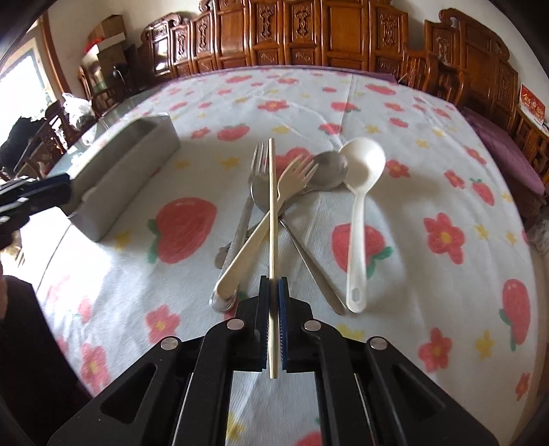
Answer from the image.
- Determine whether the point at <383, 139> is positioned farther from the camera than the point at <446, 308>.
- yes
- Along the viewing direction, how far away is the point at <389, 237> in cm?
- ~16cm
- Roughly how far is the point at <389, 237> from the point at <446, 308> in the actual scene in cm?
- ~8cm
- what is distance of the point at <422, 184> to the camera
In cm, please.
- ~20cm
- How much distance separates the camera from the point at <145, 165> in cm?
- ~24cm
